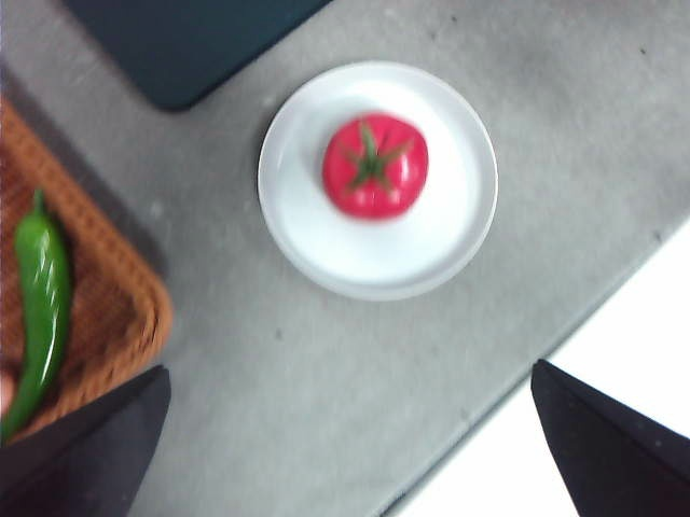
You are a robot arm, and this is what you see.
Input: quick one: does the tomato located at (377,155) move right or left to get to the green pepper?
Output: Left
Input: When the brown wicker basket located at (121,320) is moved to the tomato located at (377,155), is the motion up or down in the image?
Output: Up
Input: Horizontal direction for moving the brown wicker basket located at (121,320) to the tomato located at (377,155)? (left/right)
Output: Right
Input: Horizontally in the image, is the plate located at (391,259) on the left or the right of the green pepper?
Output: Right
